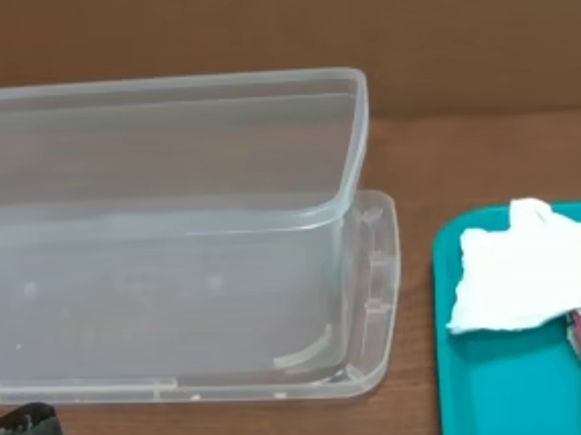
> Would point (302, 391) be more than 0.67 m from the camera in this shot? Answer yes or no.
No
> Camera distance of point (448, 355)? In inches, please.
12.5 in
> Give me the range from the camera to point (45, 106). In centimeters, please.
46.3 cm
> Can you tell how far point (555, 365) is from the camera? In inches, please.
12.3 in
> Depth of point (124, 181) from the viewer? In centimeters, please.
48.8 cm
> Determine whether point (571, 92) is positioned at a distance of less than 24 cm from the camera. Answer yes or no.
No
